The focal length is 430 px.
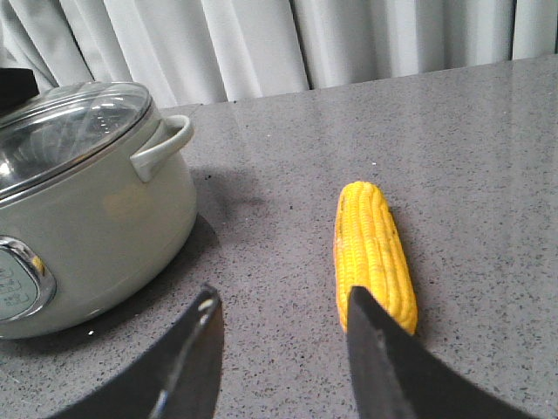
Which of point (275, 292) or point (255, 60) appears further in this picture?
point (255, 60)

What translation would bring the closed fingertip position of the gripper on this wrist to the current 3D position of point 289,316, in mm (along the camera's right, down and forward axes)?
(5, 56, 208)

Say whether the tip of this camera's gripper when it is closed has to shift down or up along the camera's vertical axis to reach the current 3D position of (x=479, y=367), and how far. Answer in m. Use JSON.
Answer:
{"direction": "down", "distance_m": 0.068}

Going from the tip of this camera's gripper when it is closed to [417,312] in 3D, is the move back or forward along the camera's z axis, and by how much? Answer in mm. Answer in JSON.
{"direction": "forward", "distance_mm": 154}

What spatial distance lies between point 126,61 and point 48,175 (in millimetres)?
553

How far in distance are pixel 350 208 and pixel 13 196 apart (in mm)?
241

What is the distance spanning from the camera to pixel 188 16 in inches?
27.96

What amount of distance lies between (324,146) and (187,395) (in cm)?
47.4

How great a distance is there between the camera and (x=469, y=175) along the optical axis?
0.414 meters

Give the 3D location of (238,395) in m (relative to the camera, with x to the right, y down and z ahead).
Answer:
(-0.029, 0.127, 0.280)

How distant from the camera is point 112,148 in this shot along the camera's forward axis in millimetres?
326

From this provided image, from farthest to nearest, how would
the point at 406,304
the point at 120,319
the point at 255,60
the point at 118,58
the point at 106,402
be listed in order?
the point at 118,58 → the point at 255,60 → the point at 120,319 → the point at 406,304 → the point at 106,402

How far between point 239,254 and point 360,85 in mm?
389

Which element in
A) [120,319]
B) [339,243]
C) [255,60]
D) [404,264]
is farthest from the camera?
[255,60]

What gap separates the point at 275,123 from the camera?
63.2 centimetres

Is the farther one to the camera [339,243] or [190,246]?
[190,246]

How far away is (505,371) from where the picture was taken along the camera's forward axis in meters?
0.252

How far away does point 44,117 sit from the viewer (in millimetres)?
418

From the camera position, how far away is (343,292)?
274 millimetres

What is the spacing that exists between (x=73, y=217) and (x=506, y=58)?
0.614 metres

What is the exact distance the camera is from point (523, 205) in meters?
0.362

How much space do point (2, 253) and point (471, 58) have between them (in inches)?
25.16

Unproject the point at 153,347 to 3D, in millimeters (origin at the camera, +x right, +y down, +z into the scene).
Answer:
(-26, 29, 86)

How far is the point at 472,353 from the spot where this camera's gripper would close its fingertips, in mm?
199

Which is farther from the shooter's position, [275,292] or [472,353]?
[275,292]

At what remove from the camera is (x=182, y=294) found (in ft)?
1.228

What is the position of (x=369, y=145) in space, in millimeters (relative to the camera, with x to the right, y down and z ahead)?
(104, -66, 512)
